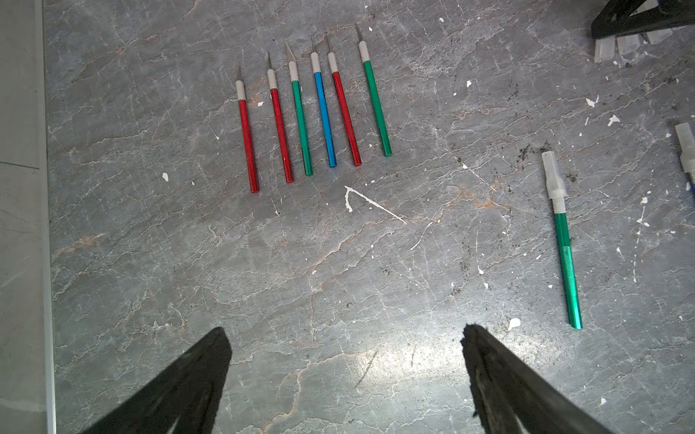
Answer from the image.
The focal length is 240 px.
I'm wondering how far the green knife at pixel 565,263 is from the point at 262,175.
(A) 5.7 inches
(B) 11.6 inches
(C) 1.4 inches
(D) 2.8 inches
B
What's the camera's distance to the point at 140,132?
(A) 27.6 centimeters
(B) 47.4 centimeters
A
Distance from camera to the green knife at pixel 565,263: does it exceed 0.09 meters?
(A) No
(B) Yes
B
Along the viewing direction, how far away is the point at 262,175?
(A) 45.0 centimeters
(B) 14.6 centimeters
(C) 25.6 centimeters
C
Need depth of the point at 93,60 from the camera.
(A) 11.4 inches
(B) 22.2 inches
A
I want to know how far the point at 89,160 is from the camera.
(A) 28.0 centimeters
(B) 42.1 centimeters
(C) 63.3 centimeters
A
